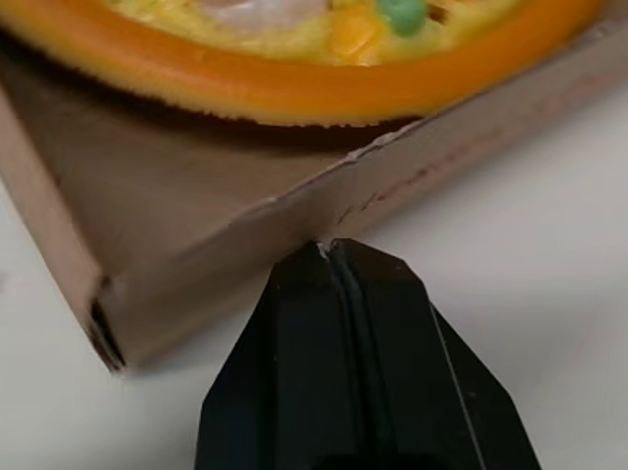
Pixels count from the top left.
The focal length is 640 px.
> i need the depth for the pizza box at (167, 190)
12.3 cm.
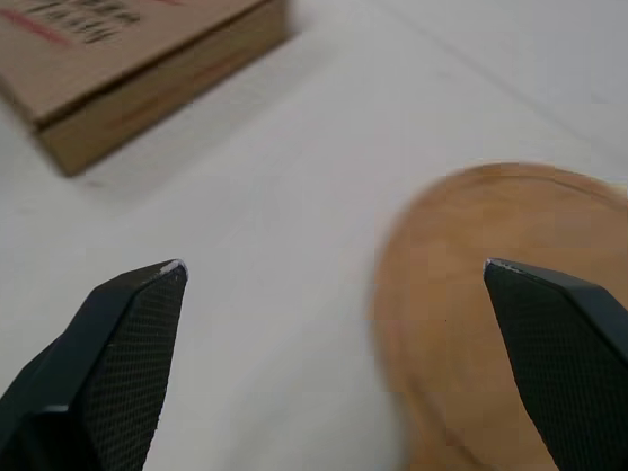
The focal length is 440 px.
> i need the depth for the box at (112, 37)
24.2 cm.
